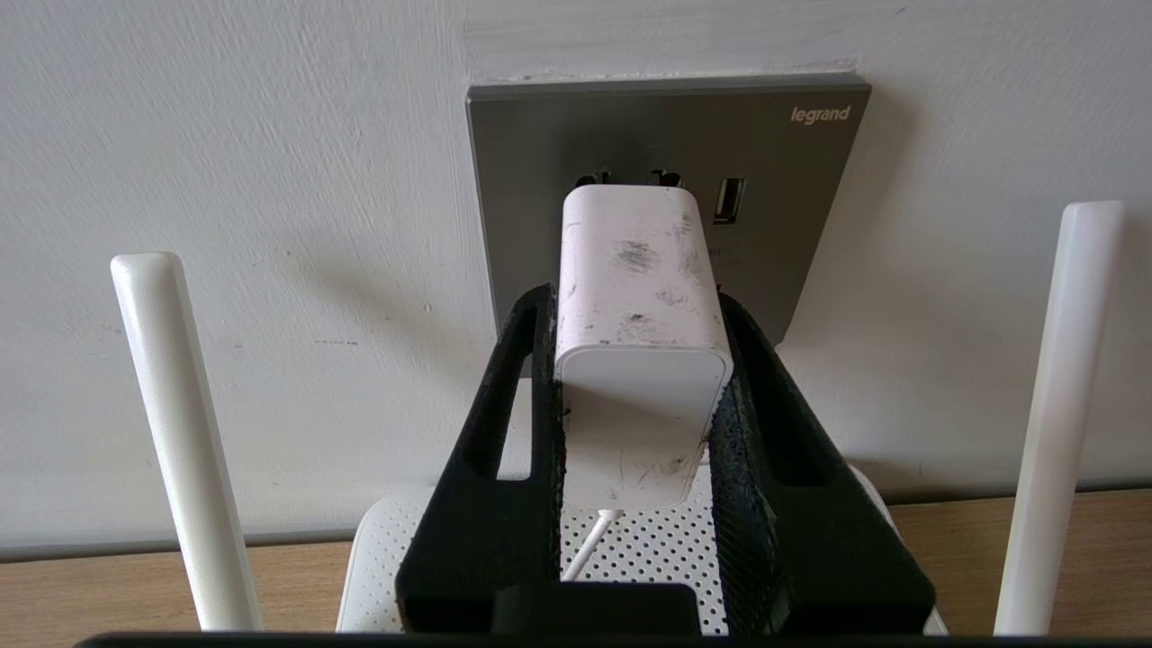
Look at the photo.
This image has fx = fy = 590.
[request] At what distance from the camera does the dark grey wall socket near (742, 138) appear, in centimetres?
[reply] 13.1cm.
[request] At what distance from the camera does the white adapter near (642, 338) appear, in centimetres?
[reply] 9.6cm.
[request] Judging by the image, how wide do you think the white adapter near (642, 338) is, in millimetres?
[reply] 28mm.
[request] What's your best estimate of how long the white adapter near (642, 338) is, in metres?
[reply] 0.068m.
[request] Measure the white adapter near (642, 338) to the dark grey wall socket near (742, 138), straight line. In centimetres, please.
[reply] 6.3cm.
